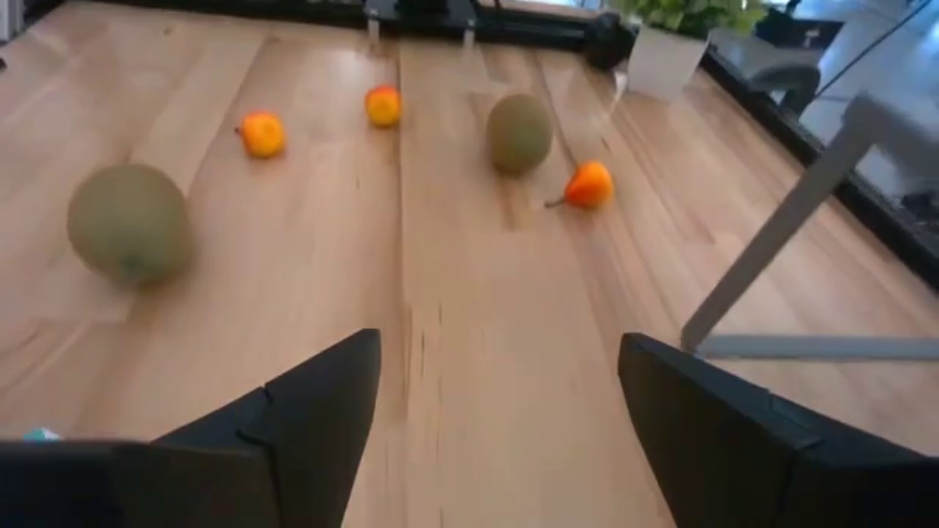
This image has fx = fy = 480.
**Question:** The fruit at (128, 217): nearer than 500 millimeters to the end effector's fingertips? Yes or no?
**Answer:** Yes.

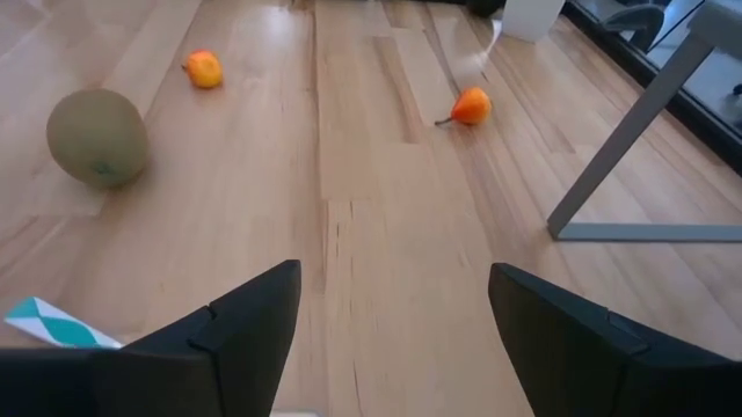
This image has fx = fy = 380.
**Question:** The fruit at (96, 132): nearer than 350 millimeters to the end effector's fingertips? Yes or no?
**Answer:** Yes.

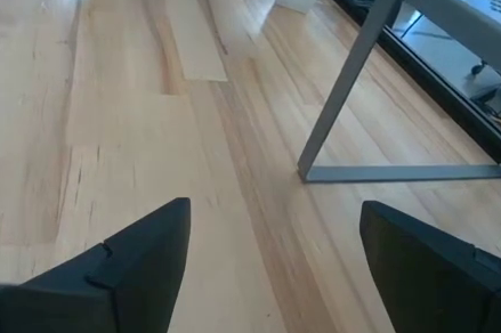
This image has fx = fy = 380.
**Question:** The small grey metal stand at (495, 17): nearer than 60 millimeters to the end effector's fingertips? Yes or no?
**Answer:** No.

